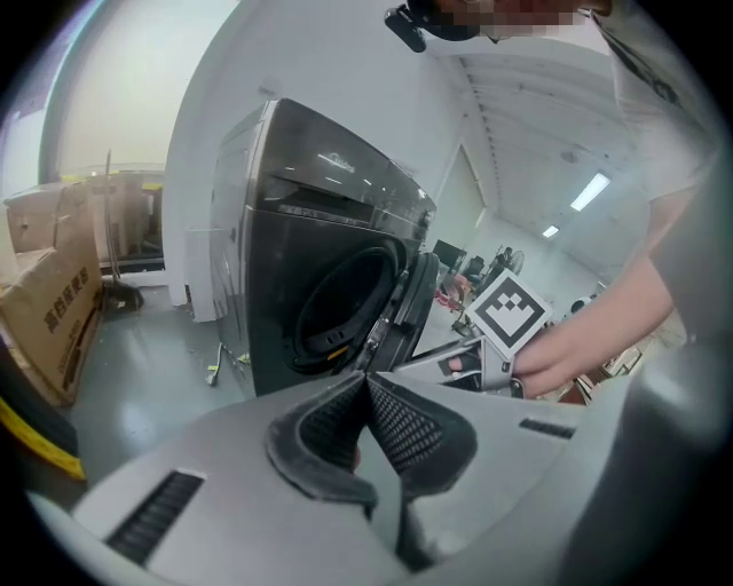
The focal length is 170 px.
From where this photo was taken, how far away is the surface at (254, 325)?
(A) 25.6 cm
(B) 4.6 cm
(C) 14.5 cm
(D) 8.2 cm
A
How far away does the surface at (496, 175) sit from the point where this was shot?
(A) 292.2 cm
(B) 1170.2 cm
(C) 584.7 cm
A
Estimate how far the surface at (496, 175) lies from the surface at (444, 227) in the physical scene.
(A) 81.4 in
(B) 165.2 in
A
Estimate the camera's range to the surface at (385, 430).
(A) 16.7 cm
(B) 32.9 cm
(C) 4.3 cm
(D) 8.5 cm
D
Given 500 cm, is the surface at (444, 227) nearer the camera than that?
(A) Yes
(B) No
A
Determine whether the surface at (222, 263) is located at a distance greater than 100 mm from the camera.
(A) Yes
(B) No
A
